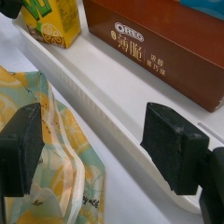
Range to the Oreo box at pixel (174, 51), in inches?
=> Roughly 7.4 inches.
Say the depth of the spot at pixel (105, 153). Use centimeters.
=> The camera is 18.9 centimeters from the spot at pixel (105, 153).
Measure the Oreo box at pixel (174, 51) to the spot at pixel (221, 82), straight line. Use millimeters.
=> They're about 46 millimeters apart.
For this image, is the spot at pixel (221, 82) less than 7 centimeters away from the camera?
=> no
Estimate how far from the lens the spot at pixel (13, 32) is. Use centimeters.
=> 30.1 centimeters.
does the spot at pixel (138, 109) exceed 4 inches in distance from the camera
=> yes
